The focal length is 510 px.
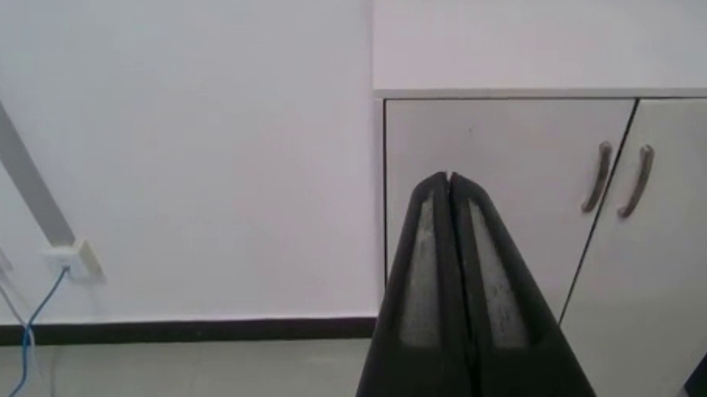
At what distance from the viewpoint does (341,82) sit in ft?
2.423

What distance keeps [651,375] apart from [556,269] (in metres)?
0.326

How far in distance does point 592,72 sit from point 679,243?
0.837 feet

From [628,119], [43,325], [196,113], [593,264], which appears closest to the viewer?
[628,119]

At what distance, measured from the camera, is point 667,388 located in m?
0.772

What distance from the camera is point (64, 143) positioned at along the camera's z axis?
81.4cm

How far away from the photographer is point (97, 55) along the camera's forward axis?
2.376 ft

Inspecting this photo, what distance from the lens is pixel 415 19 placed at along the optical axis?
0.572 metres

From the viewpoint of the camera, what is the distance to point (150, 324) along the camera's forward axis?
1.084 m

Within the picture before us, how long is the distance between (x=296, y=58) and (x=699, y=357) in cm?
72.9

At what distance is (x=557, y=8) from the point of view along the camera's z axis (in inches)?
23.37

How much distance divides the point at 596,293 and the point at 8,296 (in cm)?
105.2

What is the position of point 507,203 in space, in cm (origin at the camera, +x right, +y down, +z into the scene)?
(16.3, 0.6, 52.9)

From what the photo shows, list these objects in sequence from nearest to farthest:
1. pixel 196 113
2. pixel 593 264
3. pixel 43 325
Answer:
pixel 593 264 < pixel 196 113 < pixel 43 325

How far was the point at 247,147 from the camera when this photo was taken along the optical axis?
81.4cm

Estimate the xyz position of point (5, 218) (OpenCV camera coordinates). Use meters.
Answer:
(-0.573, 0.034, 0.916)

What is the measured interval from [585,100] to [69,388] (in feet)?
3.592

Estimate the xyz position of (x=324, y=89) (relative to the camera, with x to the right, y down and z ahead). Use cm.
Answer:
(-3.9, -15.4, 74.7)

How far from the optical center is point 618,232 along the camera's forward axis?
21.93 inches

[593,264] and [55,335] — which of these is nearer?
[593,264]

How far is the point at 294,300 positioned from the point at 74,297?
417mm

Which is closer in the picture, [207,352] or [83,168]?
[83,168]

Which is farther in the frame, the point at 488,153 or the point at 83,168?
the point at 83,168
